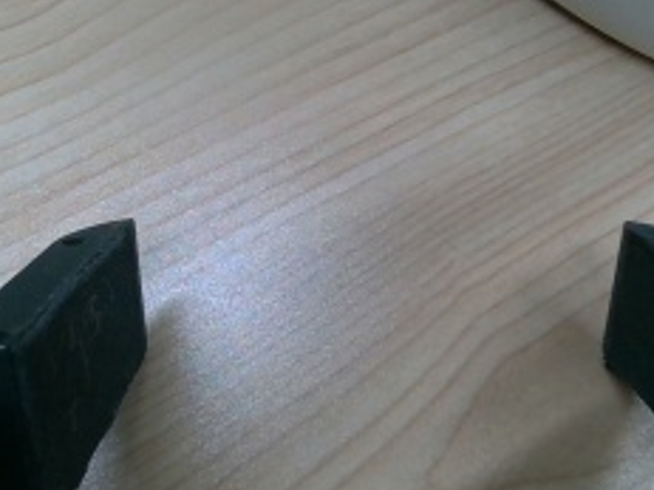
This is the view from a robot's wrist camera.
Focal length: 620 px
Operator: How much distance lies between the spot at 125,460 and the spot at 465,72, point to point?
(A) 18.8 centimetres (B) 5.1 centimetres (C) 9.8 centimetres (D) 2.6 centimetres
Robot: (C) 9.8 centimetres
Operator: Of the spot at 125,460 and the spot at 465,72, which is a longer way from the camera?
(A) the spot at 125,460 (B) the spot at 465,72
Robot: (B) the spot at 465,72
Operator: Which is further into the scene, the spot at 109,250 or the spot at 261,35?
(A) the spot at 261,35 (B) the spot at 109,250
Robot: (A) the spot at 261,35
